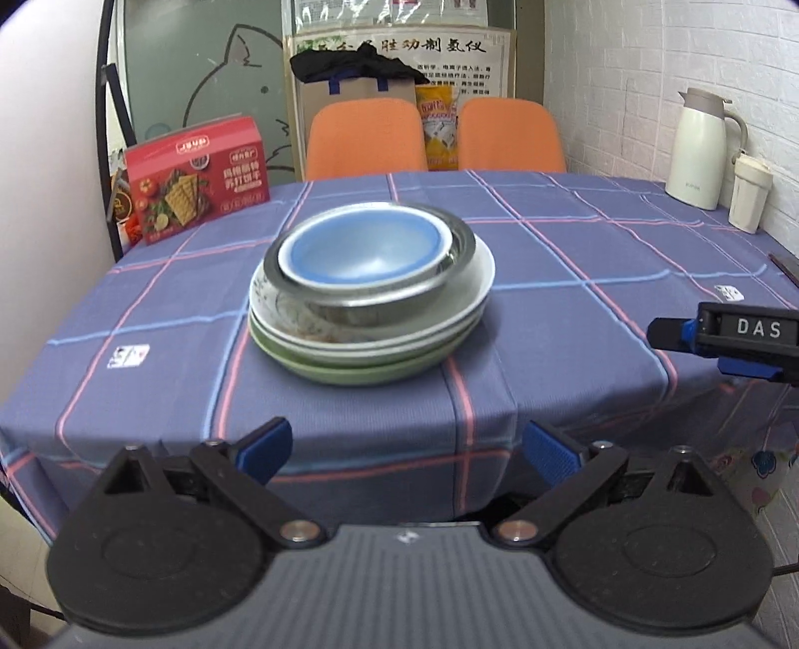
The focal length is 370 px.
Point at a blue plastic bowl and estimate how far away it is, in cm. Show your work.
Pixel: (359, 246)
Endpoints: (278, 256), (451, 235)
Size in pixels = √((451 - 278)² + (256 - 235)²) = 174 px
True size ≈ 11.5 cm
Depth = focal length × true size / size in pixels = 370 × 11.5 / 174 = 24.5 cm
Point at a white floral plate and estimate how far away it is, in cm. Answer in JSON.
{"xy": [284, 316], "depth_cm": 21.9}
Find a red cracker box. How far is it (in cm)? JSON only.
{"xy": [190, 176], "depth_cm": 45.3}
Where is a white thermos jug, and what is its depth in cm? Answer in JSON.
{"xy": [700, 141], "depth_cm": 49.6}
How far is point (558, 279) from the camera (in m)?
0.322
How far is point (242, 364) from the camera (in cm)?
24.0
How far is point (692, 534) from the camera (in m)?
0.046
